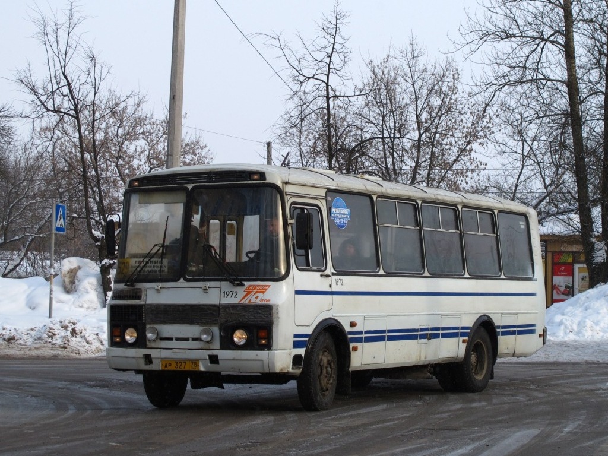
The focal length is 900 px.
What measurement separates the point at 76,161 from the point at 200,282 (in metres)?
29.7

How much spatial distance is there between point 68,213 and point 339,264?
30.4m

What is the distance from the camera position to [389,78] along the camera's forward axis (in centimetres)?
3366

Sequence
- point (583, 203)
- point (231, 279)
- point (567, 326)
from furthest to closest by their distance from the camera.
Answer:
point (583, 203)
point (567, 326)
point (231, 279)

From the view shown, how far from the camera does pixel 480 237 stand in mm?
14008

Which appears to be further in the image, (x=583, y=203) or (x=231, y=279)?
(x=583, y=203)

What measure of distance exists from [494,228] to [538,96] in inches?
578

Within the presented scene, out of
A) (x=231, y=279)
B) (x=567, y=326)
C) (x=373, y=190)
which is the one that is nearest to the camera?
(x=231, y=279)

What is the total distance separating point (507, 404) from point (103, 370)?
7.70m

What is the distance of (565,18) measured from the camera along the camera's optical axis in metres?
27.8

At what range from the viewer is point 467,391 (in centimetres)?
1327

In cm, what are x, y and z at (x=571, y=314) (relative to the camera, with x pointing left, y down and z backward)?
(-726, 236, -2445)

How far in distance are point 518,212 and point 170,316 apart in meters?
7.35

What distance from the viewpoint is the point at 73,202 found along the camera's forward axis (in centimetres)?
4100

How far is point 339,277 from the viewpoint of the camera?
1078 cm

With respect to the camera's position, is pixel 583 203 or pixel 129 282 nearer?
pixel 129 282

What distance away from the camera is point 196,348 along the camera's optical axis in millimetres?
9805

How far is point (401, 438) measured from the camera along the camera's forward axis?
28.2 ft

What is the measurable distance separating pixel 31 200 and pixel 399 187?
4160cm

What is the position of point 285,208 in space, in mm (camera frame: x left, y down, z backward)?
(208, -221, -10023)

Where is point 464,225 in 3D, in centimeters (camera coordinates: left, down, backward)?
(-245, -3, -1372)

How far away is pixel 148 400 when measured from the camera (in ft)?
37.9

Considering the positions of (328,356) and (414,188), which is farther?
(414,188)
